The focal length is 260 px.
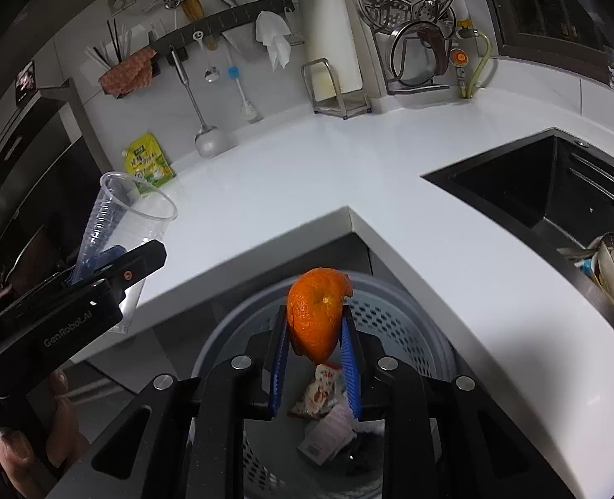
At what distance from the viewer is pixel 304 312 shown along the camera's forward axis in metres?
0.105

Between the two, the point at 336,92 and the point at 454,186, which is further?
the point at 336,92

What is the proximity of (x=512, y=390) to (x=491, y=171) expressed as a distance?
0.288 metres

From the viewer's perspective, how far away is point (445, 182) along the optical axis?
24.8 centimetres

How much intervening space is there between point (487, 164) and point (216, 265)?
356 millimetres

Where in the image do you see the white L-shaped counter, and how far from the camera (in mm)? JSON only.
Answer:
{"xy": [312, 181], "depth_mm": 337}

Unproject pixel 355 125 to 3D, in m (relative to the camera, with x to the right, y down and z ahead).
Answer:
(0.104, -0.269, 0.501)

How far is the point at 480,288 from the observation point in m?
0.143

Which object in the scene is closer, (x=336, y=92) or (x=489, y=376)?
(x=489, y=376)

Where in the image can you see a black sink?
[561,181]

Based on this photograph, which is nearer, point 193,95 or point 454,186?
point 454,186

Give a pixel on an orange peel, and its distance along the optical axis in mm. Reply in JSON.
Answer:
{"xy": [317, 311], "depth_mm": 105}

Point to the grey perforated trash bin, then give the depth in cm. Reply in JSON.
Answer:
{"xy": [399, 318], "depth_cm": 24.9}

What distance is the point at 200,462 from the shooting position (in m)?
0.038

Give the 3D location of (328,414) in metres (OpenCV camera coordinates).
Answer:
(0.034, 0.271, 0.355)

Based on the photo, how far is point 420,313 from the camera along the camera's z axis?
212mm

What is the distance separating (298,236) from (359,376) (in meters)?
0.208

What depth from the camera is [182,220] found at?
0.388 metres

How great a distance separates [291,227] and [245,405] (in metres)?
0.213

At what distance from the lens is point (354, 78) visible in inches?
17.88

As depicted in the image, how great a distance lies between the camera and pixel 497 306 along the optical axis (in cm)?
12.8
